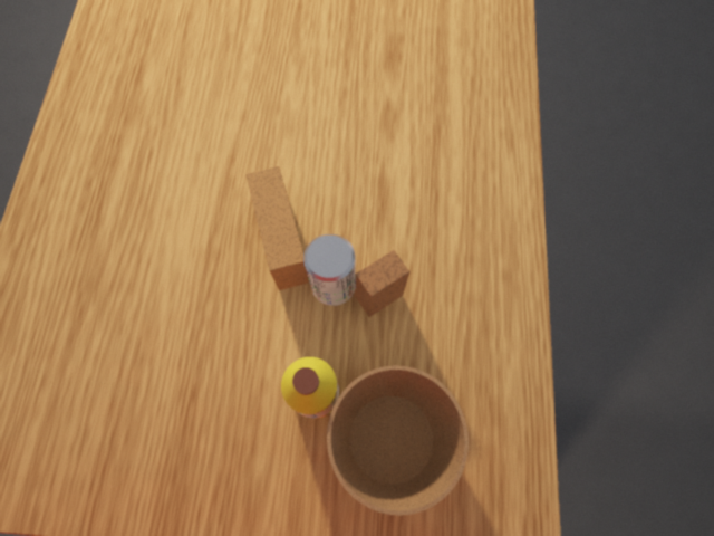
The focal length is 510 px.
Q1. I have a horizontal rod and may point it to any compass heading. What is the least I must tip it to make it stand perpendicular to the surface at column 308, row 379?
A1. 90 degrees

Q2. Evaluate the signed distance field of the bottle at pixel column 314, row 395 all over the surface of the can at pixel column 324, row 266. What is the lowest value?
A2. 3.7 inches

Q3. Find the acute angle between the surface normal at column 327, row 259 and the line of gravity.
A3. 0 degrees

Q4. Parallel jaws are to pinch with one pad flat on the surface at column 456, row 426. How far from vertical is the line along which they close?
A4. 85 degrees

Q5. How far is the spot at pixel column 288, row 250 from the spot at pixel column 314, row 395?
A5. 7.9 inches

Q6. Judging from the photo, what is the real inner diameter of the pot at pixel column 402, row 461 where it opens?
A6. 6.0 inches

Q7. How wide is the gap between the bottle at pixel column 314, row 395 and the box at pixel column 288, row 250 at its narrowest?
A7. 5.0 inches

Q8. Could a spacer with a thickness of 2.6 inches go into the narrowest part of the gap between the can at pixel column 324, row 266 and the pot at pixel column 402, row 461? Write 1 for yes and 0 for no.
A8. 1

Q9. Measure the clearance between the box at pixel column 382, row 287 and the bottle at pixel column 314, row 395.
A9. 3.9 inches

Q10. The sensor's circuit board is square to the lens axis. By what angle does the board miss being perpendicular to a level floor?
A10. 70 degrees

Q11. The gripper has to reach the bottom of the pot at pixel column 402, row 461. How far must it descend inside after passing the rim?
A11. 4.5 inches

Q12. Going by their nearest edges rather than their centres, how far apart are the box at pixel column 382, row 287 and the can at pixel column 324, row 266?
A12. 0.2 inches

